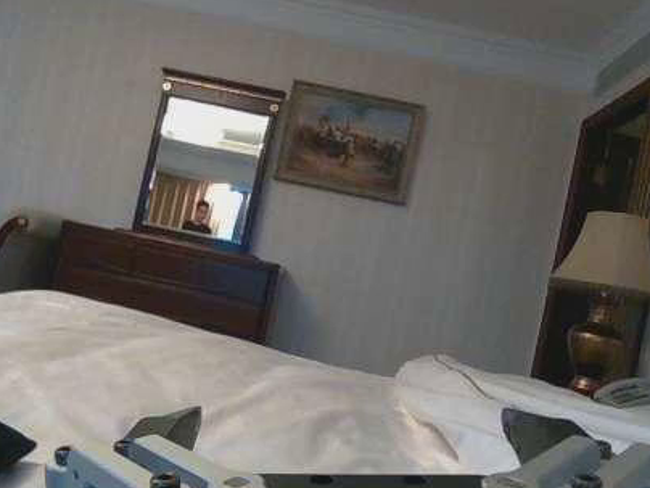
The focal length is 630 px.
> From where this photo was taken, how far away is the spot at pixel (118,121)?
about 3.76 m
> From where this photo was taken, how far away is the spot at pixel (296,60)?
about 3.79 m
> From where this photo was taken, how far away is the spot at pixel (219,128)?
about 3.73 m
> From where this photo was taken, how far away is the spot at pixel (608,342)?
about 2.36 m
> From where this photo was taken, how far away is the spot at pixel (440,345)?
about 3.66 m
> From where this photo was taken, how far away is the spot at pixel (184,97)?
about 3.75 m
> Give me the range from the camera to the spot at pixel (526,240).
about 3.71 m
> Work out how far the spot at pixel (440,345) is from the spot at pixel (219,128).
about 1.81 m
